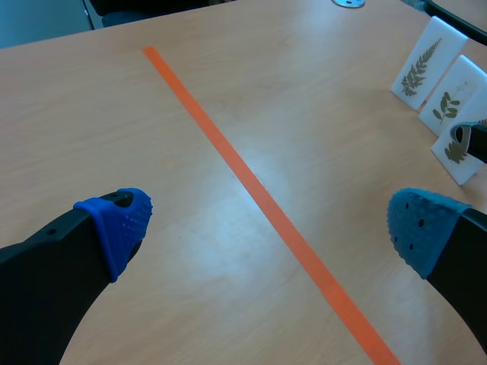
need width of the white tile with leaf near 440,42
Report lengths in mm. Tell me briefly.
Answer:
About 49 millimetres across.
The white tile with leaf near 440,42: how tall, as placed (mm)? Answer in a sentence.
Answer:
Its top is 101 millimetres up.
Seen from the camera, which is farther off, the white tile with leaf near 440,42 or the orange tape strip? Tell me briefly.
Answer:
Probably the white tile with leaf.
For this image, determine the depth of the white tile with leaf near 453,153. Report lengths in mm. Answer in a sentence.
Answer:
I'd say 359 millimetres.
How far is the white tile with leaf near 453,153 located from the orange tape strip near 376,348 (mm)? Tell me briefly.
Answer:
~251 millimetres
